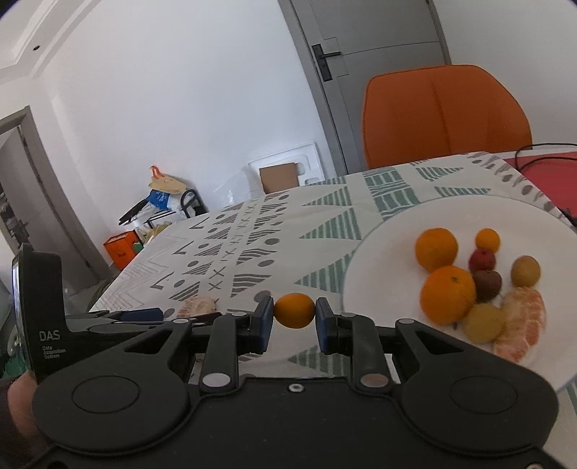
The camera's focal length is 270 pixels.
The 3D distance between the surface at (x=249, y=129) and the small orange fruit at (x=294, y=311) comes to 1652 millimeters.
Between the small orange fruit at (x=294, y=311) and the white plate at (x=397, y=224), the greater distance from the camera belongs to the white plate.
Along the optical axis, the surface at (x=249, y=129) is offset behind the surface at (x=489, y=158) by 1246 millimeters.
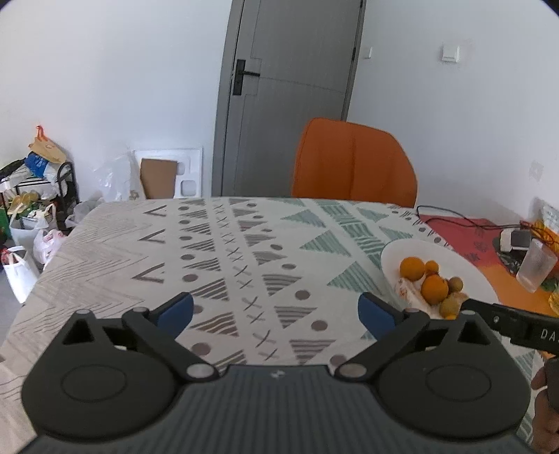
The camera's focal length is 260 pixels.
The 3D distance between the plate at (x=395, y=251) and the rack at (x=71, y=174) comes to 1855 millimeters.
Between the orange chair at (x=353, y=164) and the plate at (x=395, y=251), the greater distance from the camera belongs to the orange chair.
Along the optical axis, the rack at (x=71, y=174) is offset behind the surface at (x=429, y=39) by 462 millimeters.
